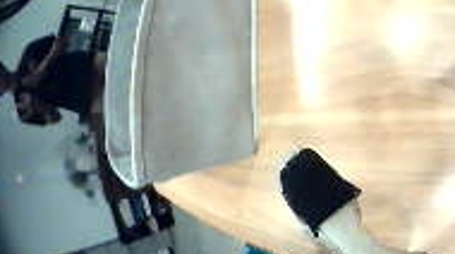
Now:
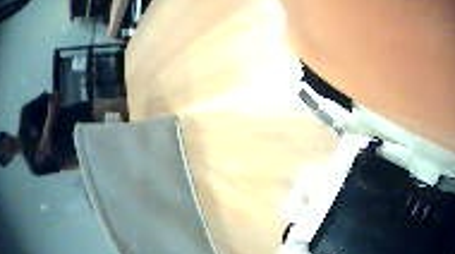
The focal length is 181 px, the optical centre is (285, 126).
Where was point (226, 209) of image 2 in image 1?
[307, 17]
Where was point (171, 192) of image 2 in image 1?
[235, 6]
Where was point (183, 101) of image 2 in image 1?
out of view
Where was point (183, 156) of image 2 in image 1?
out of view
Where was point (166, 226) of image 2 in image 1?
[217, 31]
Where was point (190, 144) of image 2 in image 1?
out of view
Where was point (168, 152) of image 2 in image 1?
out of view
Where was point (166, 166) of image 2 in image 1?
out of view
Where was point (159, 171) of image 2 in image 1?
out of view
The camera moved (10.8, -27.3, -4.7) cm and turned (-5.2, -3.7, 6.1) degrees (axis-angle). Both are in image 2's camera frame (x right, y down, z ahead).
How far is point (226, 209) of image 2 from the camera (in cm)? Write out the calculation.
In image 1: (307, 17)
Lens distortion: too large to triangulate
Depth ≈ 23.5 cm
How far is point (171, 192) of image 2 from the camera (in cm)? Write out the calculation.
In image 1: (235, 6)
Lens distortion: too large to triangulate
Depth ≈ 24.3 cm
